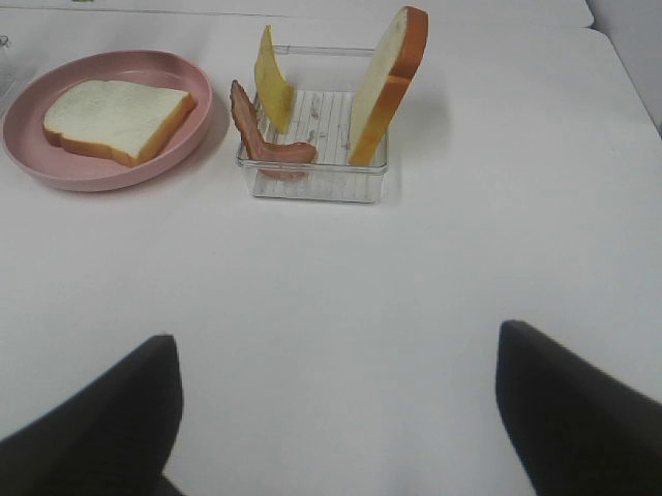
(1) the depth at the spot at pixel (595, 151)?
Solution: about 52.1 centimetres
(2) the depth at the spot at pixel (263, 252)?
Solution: about 44.3 centimetres
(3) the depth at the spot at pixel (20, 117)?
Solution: about 52.7 centimetres
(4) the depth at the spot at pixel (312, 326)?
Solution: about 39.6 centimetres
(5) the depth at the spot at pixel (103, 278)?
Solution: about 42.7 centimetres
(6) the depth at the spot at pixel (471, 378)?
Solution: about 36.7 centimetres
